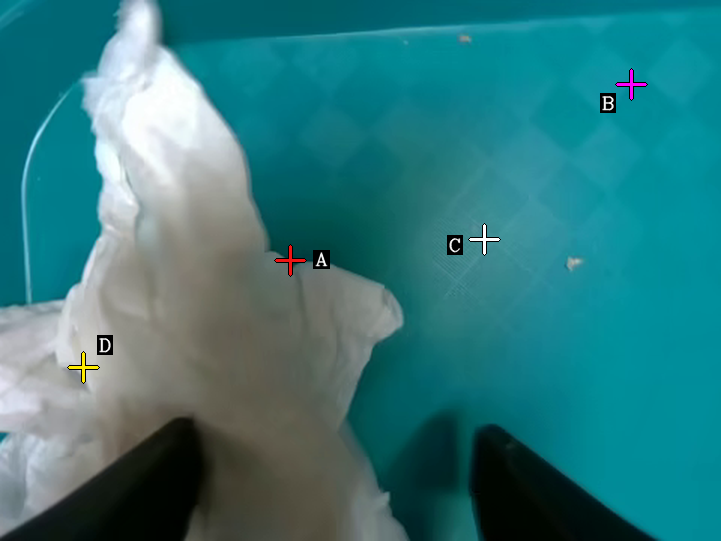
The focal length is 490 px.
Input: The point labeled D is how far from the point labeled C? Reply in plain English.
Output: I get 9.1 cm.
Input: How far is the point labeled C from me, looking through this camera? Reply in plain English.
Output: I'd estimate 11.6 cm.
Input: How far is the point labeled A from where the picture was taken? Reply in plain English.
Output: Around 11.6 cm.
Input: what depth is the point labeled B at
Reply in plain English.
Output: Looks like 11.6 cm.
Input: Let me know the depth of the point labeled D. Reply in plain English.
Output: The depth is 9.3 cm.
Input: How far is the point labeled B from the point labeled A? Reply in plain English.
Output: Roughly 9.0 cm.
